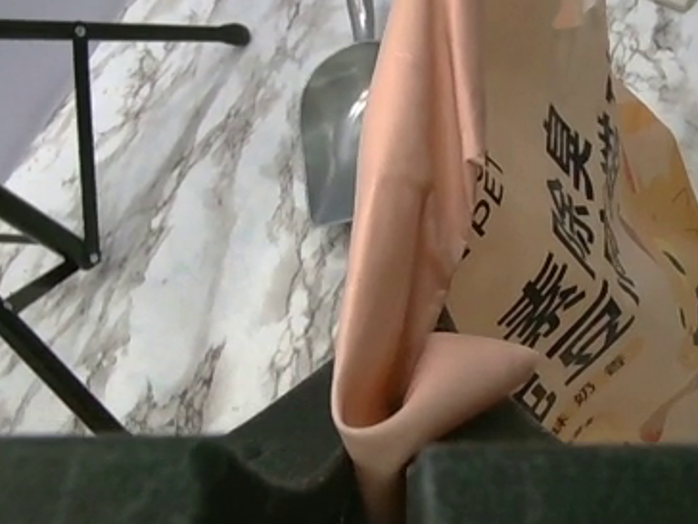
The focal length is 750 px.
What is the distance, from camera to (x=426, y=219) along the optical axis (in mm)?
96

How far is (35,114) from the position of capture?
28.83 inches

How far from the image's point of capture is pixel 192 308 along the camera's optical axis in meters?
0.52

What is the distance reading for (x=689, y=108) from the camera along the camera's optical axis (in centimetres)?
41.0

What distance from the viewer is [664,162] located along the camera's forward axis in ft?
0.97

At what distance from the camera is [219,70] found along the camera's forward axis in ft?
2.11

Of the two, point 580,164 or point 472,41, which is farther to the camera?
point 580,164

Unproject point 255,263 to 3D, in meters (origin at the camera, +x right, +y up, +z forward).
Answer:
(-0.060, -0.001, 0.513)

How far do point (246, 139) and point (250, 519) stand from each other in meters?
0.55

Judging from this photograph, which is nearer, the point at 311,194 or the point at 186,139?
the point at 311,194

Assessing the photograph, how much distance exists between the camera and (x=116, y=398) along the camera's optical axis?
1.682ft

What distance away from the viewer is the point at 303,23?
0.62 metres

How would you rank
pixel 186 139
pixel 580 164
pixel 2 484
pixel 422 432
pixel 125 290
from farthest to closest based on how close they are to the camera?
pixel 186 139, pixel 125 290, pixel 580 164, pixel 422 432, pixel 2 484

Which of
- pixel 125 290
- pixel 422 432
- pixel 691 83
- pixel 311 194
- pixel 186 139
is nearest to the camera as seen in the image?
pixel 422 432

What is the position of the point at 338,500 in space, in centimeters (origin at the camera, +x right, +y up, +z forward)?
(-0.1, -2.2, 7.3)

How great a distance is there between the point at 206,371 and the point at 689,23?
0.37m

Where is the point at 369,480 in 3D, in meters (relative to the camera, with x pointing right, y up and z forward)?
(0.002, -0.023, 0.081)

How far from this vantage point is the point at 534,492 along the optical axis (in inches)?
1.29

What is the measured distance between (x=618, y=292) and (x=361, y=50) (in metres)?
0.35

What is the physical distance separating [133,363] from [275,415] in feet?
1.49

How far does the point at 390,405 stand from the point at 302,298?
15.29 inches

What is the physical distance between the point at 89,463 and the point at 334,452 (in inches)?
1.77

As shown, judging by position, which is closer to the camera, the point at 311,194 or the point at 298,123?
the point at 311,194
